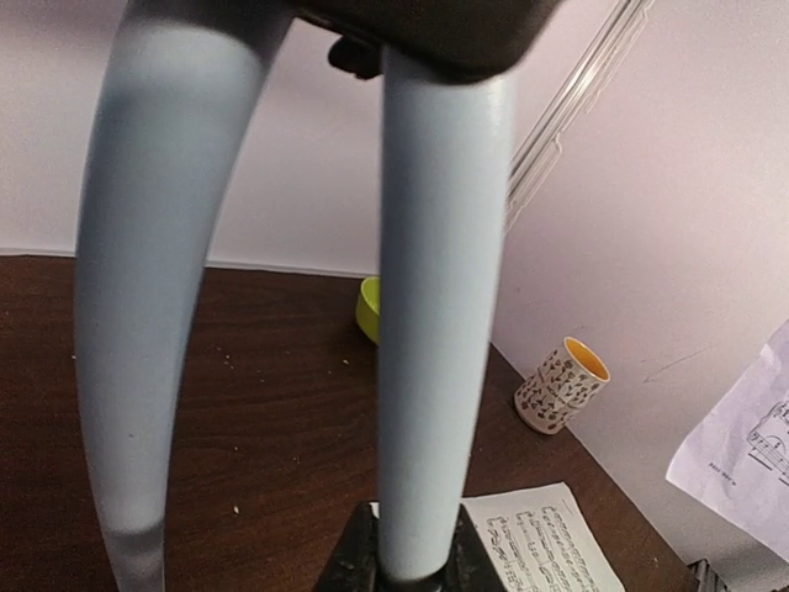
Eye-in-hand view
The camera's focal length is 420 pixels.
Operator: Who's closer to the camera, the small yellow-green bowl or the tripod leg at 448,142?
Robot: The tripod leg is closer.
Operator: the tripod leg at 448,142, width
Robot: Probably around 12 millimetres.
